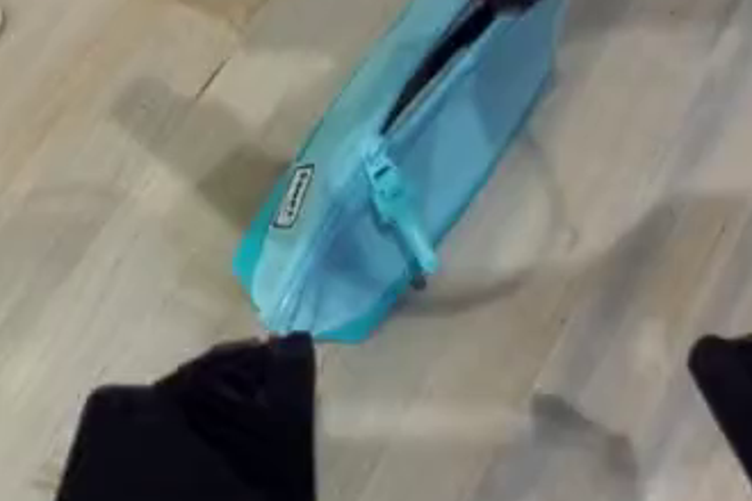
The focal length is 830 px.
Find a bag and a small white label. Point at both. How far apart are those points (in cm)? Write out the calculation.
Bag: pixel (411, 135), depth ≈ 34.2 cm
Small white label: pixel (295, 194), depth ≈ 37.9 cm
Difference in the image plane ≈ 5.3 cm
Depth difference = 37.9 - 34.2 = 3.7 cm
Distance = √(difference in the image plane² + depth difference²) = √(5.3² + 3.7²) = 6.5 cm
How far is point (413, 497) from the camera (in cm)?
39.4
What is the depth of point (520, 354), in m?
0.411
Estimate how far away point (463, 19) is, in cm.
35.3
